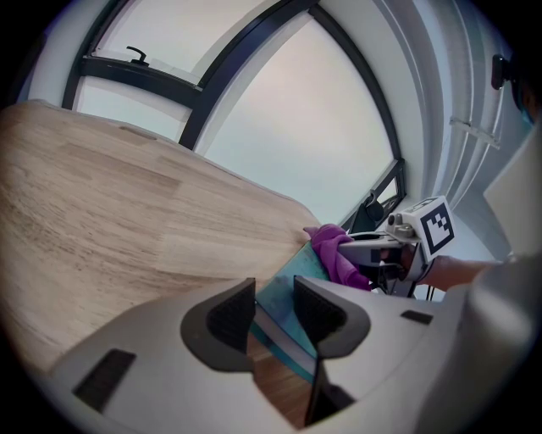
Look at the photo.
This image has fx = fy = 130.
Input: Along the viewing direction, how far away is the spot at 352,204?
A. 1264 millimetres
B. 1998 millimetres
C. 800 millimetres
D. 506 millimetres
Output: A
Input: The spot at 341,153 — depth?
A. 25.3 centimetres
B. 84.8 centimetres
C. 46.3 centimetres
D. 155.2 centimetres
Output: B
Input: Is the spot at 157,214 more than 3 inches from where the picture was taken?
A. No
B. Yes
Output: B
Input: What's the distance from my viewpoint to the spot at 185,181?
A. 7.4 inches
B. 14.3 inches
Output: A
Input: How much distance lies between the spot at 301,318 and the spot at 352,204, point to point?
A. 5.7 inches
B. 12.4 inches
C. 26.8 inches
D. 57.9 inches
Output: D
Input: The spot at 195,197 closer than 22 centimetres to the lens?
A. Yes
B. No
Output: A
